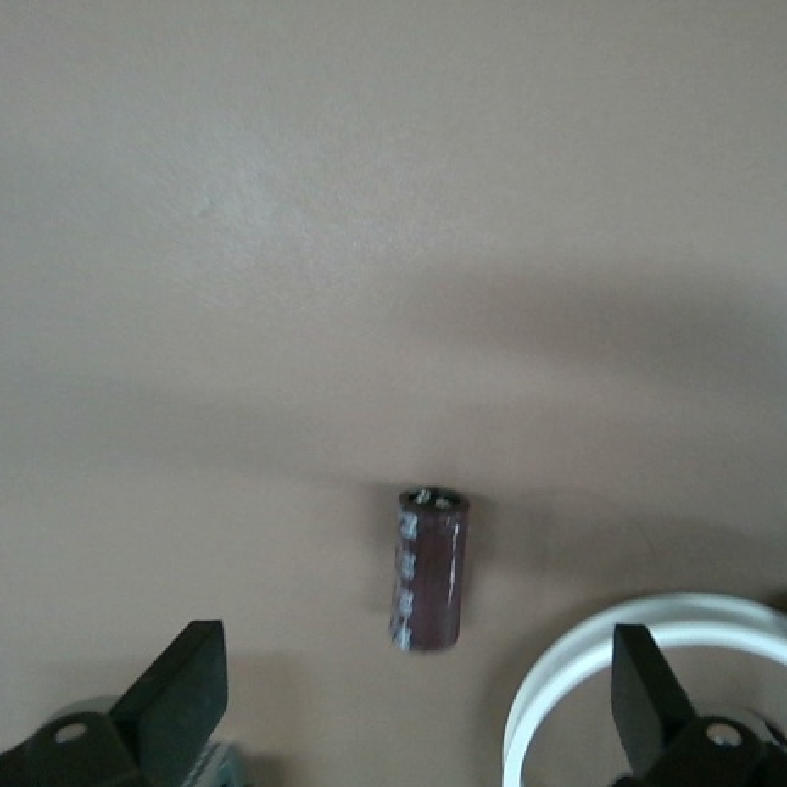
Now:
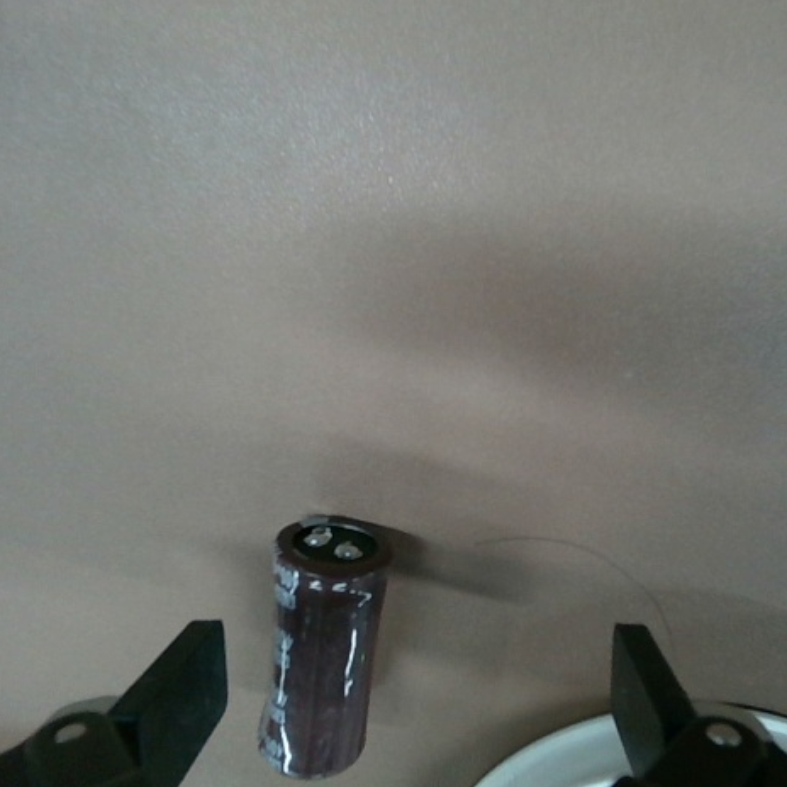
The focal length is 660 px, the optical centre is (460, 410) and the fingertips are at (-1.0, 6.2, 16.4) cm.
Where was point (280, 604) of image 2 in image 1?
[404, 538]
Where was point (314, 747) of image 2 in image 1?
[429, 631]
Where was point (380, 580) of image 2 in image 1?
[464, 521]
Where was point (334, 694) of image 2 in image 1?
[442, 595]
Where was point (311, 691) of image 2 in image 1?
[426, 594]
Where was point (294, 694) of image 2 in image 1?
[416, 597]
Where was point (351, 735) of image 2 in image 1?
[451, 623]
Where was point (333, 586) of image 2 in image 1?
[438, 522]
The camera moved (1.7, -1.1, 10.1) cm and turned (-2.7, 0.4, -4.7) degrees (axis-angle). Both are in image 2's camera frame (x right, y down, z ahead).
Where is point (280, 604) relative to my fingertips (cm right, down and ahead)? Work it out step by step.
Match in image 1: (404, 538)
Lens distortion: small
Corrected for the turn = (404, 538) rotated by (2.7, -0.4, 4.7) degrees = (391, 501)
Shift in x = 391 − 280 = 111 px
Pixels from centre = 391 − 460 = -69 px
Depth = (focal length × move right − pixels from centre × move ahead) / shift = (660 × 1.7 − (-69) × 10.1) / 111 = (1122 − (-696.9)) / 111 = 1818.9 / 111 = 16.4 cm
Right of the camera = (x − centre x) × depth / focal length = (280 − 460) × 16.4 / 660 = -4.5 cm
Down from the camera = (y − centre y) × depth / focal length = (604 − 410) × 16.4 / 660 = 4.8 cm
From the fingertips = (right, down, depth) − fingertips = (-4.5, 4.8, 16.4) − (-1.0, 6.2, 16.4) = (-3.5, -1.4, 0.0) cm
Would closing now pinch that exact spot? maybe
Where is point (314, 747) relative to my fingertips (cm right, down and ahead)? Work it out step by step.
Match in image 1: (429, 631)
Lens distortion: small
Corrected for the turn = (429, 631) rotated by (2.7, -0.4, 4.7) degrees = (408, 594)
Shift in y = 594 − 747 = -153 px
Pixels from centre = 594 − 410 = 184 px
Depth = (focal length × move down − pixels from centre × move ahead) / shift = (660 × (-1.1) − 184 × 10.1) / (-153) = (-726 − 1858.4) / (-153) = -2584.4 / (-153) = 16.9 cm
Right of the camera = (x − centre x) × depth / focal length = (314 − 460) × 16.9 / 660 = -3.7 cm
Down from the camera = (y − centre y) × depth / focal length = (747 − 410) × 16.9 / 660 = 8.6 cm
From the fingertips = (right, down, depth) − fingertips = (-3.7, 8.6, 16.9) − (-1.0, 6.2, 16.4) = (-2.7, 2.4, 0.5) cm
Would closing now pinch that exact spot? no
